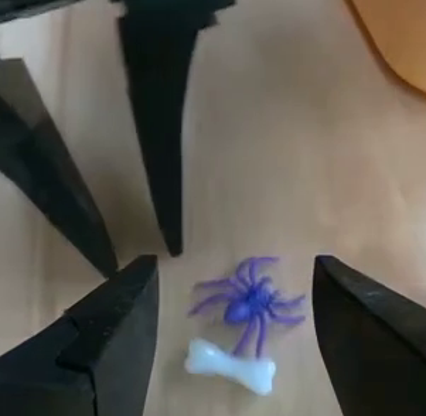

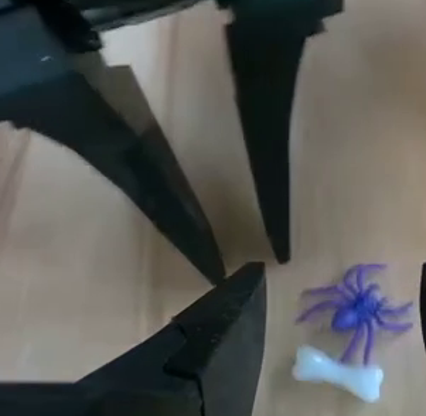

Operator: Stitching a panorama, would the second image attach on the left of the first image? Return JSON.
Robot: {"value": "yes"}
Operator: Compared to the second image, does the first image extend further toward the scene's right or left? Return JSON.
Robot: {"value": "right"}
